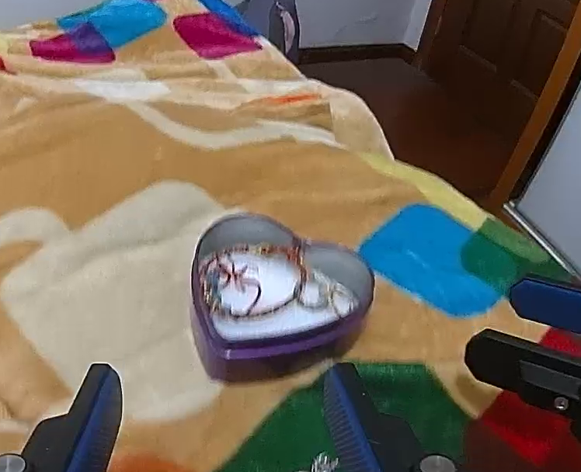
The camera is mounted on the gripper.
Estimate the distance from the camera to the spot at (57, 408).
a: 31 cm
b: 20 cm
b
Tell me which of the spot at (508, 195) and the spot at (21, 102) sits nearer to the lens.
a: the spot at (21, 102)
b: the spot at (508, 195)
a
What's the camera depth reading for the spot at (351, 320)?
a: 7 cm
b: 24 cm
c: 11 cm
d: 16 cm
b
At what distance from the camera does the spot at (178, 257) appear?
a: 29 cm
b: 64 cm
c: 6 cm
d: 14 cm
a
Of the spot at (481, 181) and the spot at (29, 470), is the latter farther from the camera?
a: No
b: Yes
a
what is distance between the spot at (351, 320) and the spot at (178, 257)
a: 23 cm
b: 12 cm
b
